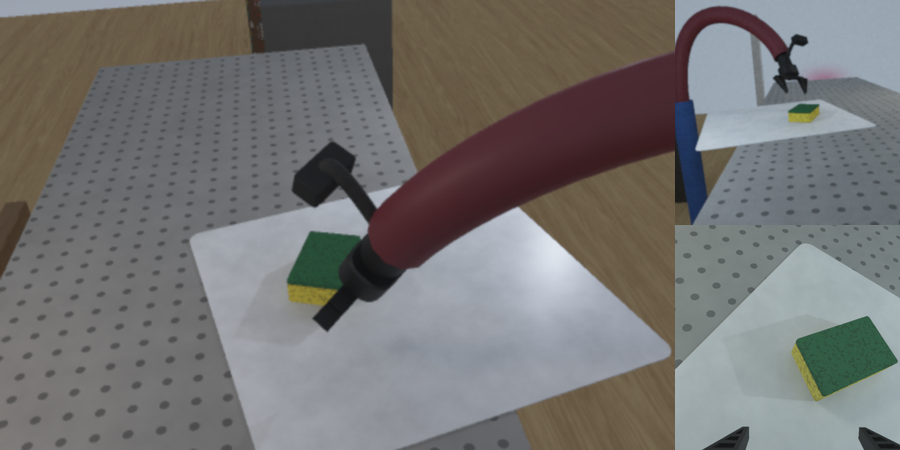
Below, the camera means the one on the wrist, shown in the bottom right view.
TCP advance needed to reach the sponge: 2.8 inches.
TCP line-up move for the sponge: 1.7 inches right / 1.7 inches up.
